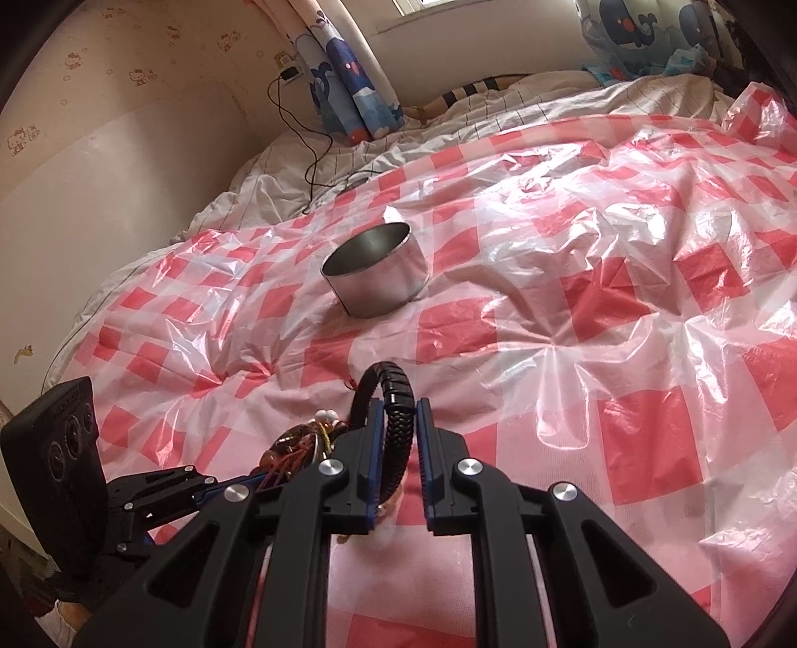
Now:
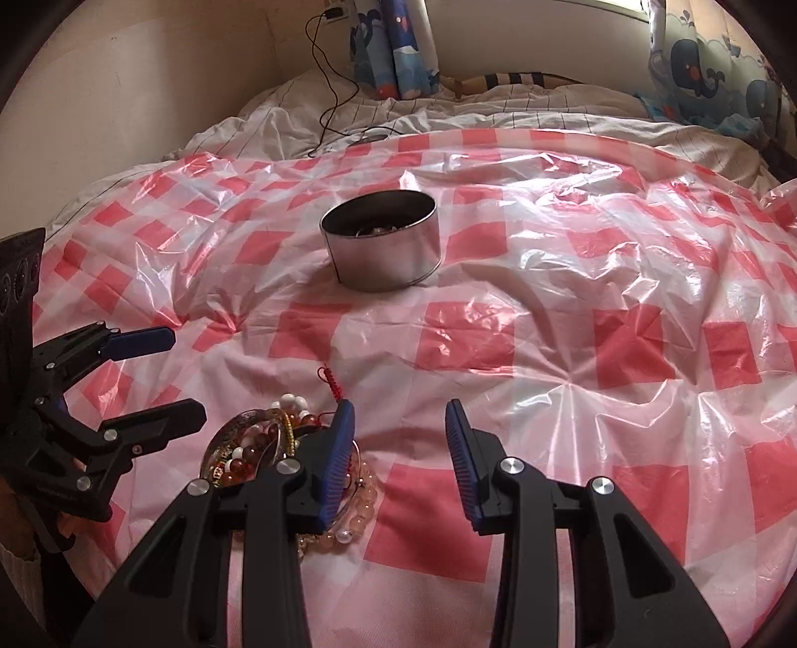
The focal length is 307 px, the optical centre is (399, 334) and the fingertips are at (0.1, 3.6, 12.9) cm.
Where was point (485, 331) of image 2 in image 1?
[469, 321]
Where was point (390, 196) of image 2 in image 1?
[374, 232]
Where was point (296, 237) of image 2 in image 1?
[305, 286]
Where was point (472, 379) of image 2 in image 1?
[464, 361]
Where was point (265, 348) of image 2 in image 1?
[297, 381]
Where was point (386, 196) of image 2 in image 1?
[372, 232]
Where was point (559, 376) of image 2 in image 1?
[542, 342]
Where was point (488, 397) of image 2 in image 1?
[479, 372]
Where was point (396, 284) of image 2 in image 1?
[395, 304]
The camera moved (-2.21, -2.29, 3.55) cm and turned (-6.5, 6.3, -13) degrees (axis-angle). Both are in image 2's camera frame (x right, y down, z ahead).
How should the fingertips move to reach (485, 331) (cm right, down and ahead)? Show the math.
Same point in image 1: (469, 321)
Lens distortion: small
Without the rotation = (469, 321) rotated by (6.5, -6.3, 13) degrees = (440, 299)
Disparity in x = 440 - 485 = -45 px
Pixels from centre = 440 - 399 = 41 px
Depth = (focal length · move right - pixels from centre · move ahead) / disparity = (307 · (-2.21) - 41 · 3.55) / (-45) = (-678.47 - 145.55) / (-45) = -824.02 / (-45) = 18.3 cm
Right of the camera = (x - centre x) · depth / focal length = (485 - 399) · 18.3 / 307 = 5.1 cm
Down from the camera = (y - centre y) · depth / focal length = (331 - 334) · 18.3 / 307 = -0.2 cm
Offset = (right, down, depth) - fingertips = (5.1, -0.2, 18.3) - (0.1, 3.6, 12.9) = (5.0, -3.8, 5.4) cm
Is that point where the fingertips would close? no
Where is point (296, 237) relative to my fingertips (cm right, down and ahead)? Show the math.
Same point in image 1: (305, 286)
Lens distortion: too large to triangulate
Depth by eye ≈ 30.2 cm
Right of the camera ≈ -11.0 cm
Down from the camera ≈ -10.4 cm
Offset = (right, down, depth) - fingertips = (-11.0, -10.4, 30.2) - (0.1, 3.6, 12.9) = (-11.1, -14.0, 17.3) cm
Is that point where the fingertips would close? no
